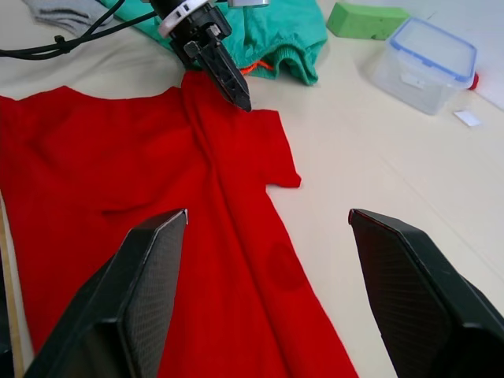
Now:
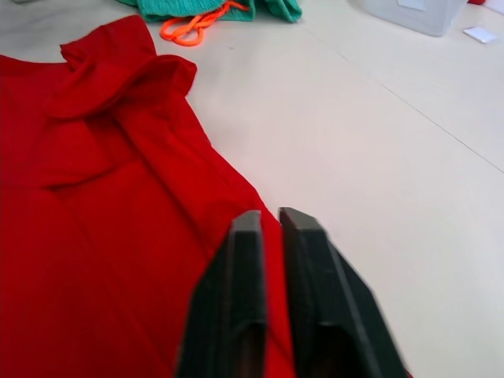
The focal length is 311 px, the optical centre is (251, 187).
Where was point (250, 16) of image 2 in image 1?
[273, 74]
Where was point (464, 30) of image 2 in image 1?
[454, 112]
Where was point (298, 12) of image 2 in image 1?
[315, 78]
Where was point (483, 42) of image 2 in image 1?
[469, 125]
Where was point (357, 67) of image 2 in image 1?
[359, 134]
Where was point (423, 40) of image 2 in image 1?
[418, 116]
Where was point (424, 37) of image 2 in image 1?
[419, 113]
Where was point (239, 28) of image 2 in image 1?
[263, 84]
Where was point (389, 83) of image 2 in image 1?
[384, 152]
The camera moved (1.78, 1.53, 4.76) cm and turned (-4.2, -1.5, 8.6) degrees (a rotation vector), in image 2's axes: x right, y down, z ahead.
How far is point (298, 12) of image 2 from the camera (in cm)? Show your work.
Match in image 1: (315, 78)
Lens distortion: small
Corrected for the turn = (315, 78) rotated by (4.2, 1.5, -8.6) degrees = (306, 42)
Parallax in y = 42 - 12 = 30 px
Pixels from centre = 42 - 187 = -145 px
Depth = (focal length · move down - pixels from centre · move ahead) / parallax = (311 · 1.53 - (-145) · 4.76) / 30 = (475.83 - (-690.2)) / 30 = 1166.03 / 30 = 38.9 cm
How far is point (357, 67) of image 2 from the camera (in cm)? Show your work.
Match in image 1: (359, 134)
Lens distortion: small
Corrected for the turn = (359, 134) rotated by (4.2, 1.5, -8.6) degrees = (359, 93)
Parallax in y = 93 - 67 = 26 px
Pixels from centre = 93 - 187 = -94 px
Depth = (focal length · move down - pixels from centre · move ahead) / parallax = (311 · 1.53 - (-94) · 4.76) / 26 = (475.83 - (-447.44)) / 26 = 923.27 / 26 = 35.5 cm
